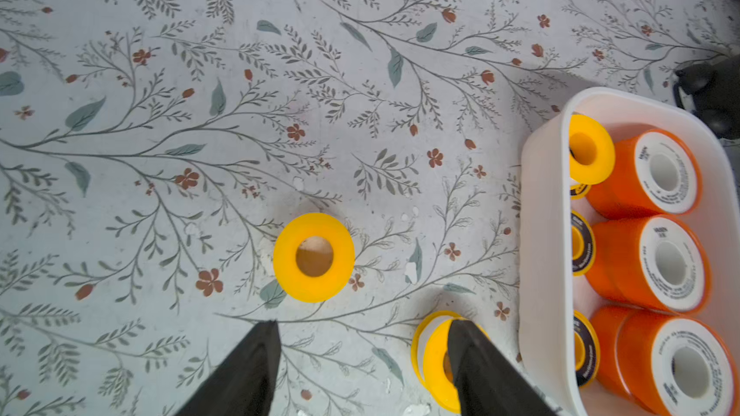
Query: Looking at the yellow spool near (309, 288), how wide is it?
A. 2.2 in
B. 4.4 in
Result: A
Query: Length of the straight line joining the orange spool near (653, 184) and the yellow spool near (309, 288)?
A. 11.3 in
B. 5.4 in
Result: A
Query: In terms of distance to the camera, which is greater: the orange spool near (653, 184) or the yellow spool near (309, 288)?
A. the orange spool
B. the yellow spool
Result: A
